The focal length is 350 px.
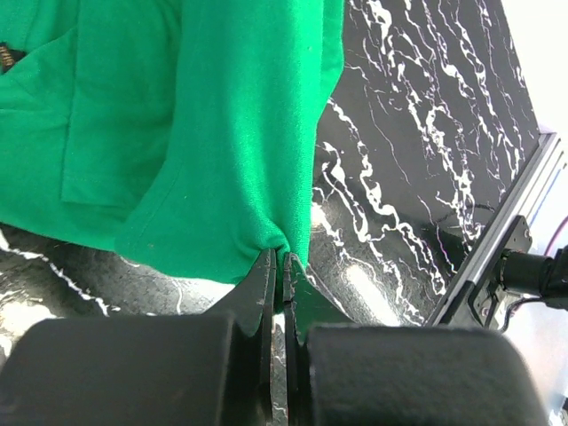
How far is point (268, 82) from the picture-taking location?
0.177 metres

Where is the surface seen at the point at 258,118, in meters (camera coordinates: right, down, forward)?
(-0.013, -0.049, 0.174)

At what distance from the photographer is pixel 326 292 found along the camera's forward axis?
0.098m

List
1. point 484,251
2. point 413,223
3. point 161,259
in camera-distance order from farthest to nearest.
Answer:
point 484,251 > point 413,223 > point 161,259

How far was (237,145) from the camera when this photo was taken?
0.557 feet

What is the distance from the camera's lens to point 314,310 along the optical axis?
0.085m

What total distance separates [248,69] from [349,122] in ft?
0.693

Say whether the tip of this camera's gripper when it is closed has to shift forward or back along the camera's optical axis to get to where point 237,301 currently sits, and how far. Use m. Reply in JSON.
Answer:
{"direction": "back", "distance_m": 0.059}

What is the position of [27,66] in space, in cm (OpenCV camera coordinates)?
(-15.8, -9.2, 21.0)

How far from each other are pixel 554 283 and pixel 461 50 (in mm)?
350

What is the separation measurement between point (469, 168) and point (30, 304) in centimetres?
53.2

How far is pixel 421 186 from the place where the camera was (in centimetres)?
44.4

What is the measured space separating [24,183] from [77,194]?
0.096 feet

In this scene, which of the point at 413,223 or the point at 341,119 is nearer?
the point at 341,119

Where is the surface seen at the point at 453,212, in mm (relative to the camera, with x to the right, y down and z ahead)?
(239, -5, 488)

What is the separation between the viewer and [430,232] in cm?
46.0

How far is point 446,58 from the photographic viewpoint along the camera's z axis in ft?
1.501

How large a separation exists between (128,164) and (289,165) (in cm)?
14.0

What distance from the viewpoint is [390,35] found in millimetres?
397

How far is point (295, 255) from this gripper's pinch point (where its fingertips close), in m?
0.011

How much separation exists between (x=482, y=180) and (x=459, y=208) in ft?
0.240

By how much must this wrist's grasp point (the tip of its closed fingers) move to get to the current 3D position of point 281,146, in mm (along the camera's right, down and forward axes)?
(0, -53, 17)

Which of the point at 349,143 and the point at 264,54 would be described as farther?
the point at 349,143

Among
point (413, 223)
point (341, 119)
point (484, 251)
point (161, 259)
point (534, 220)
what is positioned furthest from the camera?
point (534, 220)

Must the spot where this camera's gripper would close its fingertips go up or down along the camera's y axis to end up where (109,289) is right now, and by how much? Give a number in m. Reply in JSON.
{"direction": "down", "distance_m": 0.035}

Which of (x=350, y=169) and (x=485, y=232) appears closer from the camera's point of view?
(x=350, y=169)

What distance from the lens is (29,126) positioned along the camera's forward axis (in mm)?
211
